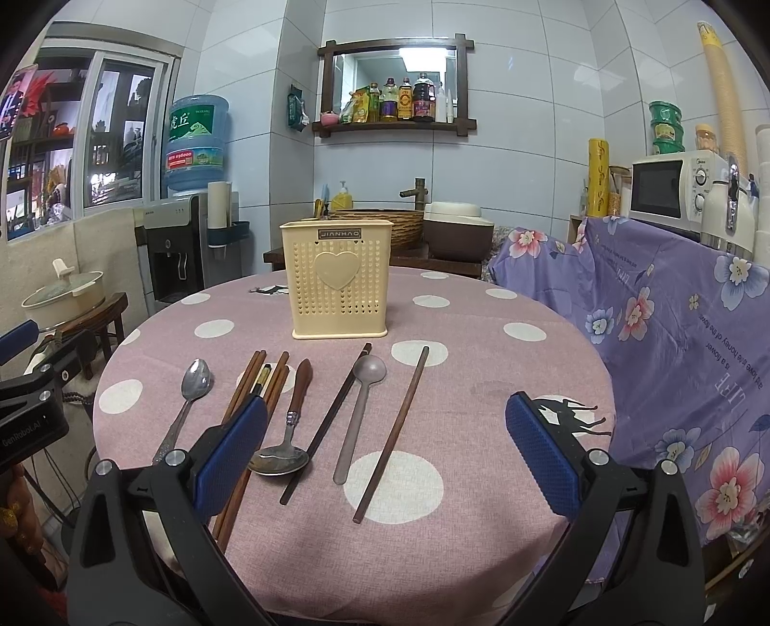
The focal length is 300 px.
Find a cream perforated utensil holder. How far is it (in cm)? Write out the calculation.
Pixel: (338, 261)
Endpoints: (287, 279), (387, 278)
Apparent size = sqrt((387 - 287)**2 + (279 - 278)**2) = 100 px
Physical size ~ 12.9 cm
Depth = focal length * physical size / apparent size = 300 * 12.9 / 100 = 38.7 cm
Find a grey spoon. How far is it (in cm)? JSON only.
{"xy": [198, 379], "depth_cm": 26.0}
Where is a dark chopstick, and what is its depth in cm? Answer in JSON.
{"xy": [343, 392], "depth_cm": 28.3}
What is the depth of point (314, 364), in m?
0.335
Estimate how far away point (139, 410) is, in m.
0.216
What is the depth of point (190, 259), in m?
0.872
